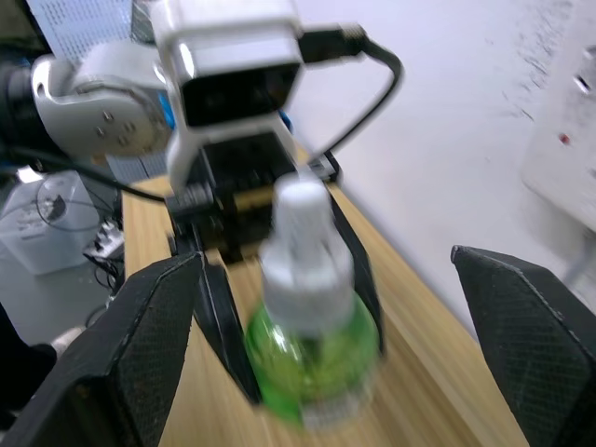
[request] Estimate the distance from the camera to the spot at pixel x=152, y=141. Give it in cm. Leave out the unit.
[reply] 22.7
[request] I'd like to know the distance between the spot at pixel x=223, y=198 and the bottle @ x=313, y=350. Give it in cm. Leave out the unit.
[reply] 7.0
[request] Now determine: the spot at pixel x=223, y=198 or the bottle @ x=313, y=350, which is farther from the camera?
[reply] spot at pixel x=223, y=198
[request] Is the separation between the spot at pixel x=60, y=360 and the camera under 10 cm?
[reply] yes
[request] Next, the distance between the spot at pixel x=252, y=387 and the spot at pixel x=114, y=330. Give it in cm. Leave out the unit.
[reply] 6.4
